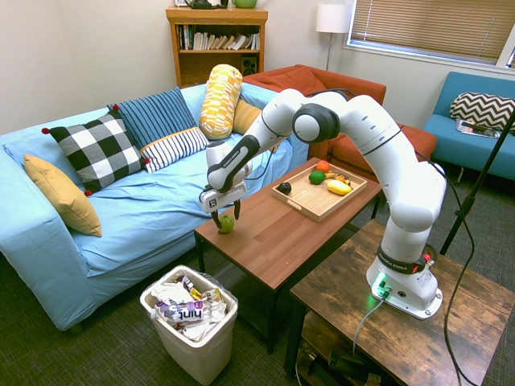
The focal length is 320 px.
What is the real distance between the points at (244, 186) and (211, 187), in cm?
14.5
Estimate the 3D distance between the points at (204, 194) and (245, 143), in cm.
32.5
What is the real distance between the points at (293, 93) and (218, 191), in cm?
49.6
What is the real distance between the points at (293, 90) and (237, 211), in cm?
59.5
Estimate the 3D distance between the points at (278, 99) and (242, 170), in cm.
29.4
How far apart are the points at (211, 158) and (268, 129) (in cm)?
29.2
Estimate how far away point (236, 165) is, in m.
1.002
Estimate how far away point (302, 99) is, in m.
0.879
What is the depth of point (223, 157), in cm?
114.1
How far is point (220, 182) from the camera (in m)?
1.047
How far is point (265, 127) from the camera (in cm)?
93.8
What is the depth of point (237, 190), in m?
1.277
